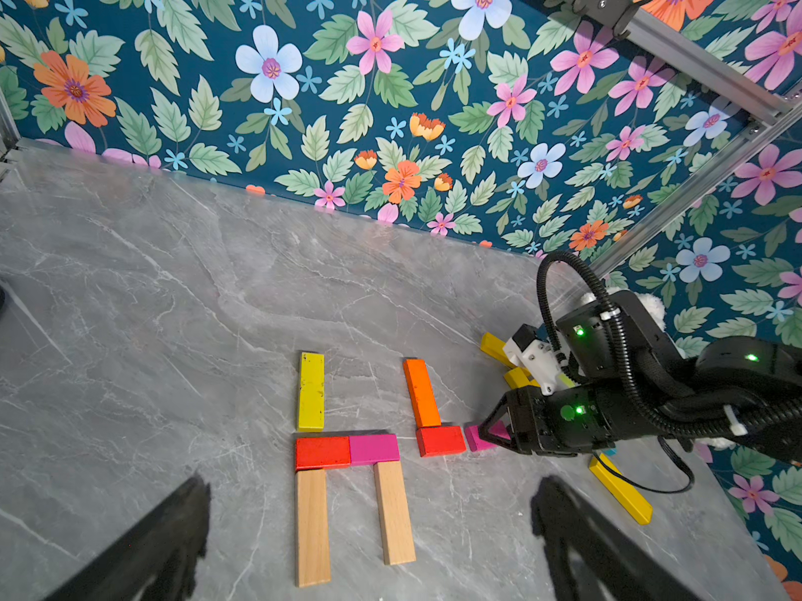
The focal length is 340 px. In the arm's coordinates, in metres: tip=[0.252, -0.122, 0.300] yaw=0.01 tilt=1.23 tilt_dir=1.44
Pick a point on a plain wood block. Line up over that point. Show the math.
Plain wood block: pixel (391, 487)
Where the gripper would land: (261, 582)
Offset right in the picture ~ 0.120 m
Offset up in the picture ~ 0.080 m
Picture right, in the arm's axes = (cos(yaw), sin(yaw)) = (cos(0.01), sin(0.01)) = (1.000, 0.010)
Picture up, in the arm's axes = (-sin(yaw), cos(yaw)) = (-0.010, 1.000)
Move = offset right * picture right + offset up * picture up = 0.120 * (1.000, 0.010) + 0.080 * (-0.010, 1.000) = (0.119, 0.081) m
New position = tip + move = (0.252, -0.122) + (0.119, 0.081) = (0.371, -0.041) m
Distance to move = sqrt(0.119**2 + 0.081**2) = 0.144 m
Lined up before moving (within 0.02 m)? 0.144 >= 0.02, so no
